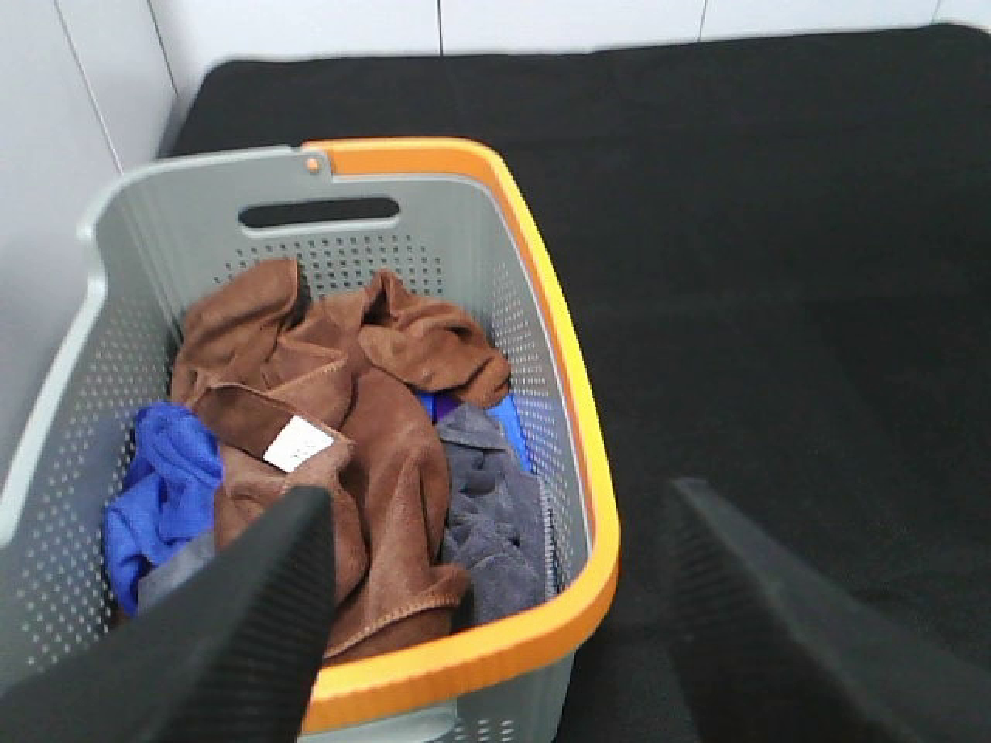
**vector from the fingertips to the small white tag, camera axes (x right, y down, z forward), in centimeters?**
-10.5, 2.8, 29.3

